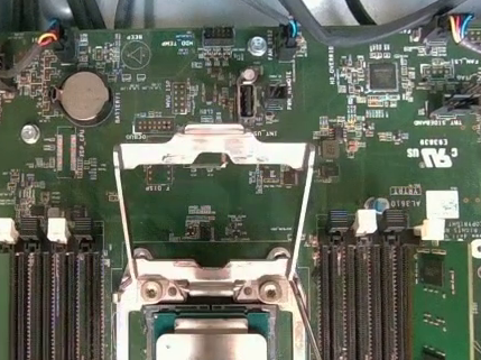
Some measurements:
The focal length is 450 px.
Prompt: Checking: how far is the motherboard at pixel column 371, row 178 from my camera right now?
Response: 18.0cm

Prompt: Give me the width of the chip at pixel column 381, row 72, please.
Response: 1.1cm

